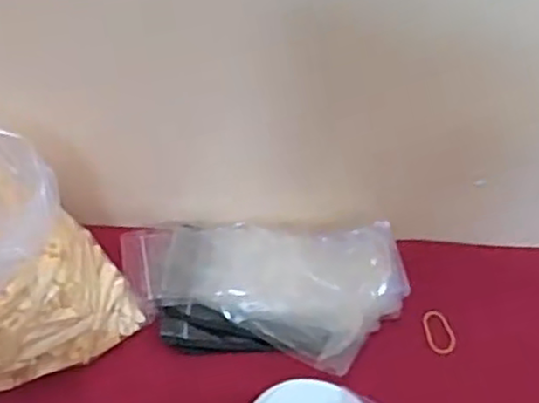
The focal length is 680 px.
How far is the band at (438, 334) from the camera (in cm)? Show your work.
Endpoints: (427, 310), (449, 354)
Physical size ≈ 5.1 cm
Size in the image = √((449 − 427)² + (354 − 310)²) = 49 px
Depth = focal length × physical size / size in the image = 680 × 5.1 / 49 = 70.8 cm
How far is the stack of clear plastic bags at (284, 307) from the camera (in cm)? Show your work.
Endpoints: (133, 291), (411, 289)
Physical size ≈ 28.3 cm
Size in the image = √((411 − 133)² + (291 − 289)²) = 278 px
Depth = focal length × physical size / size in the image = 680 × 28.3 / 278 = 69.2 cm
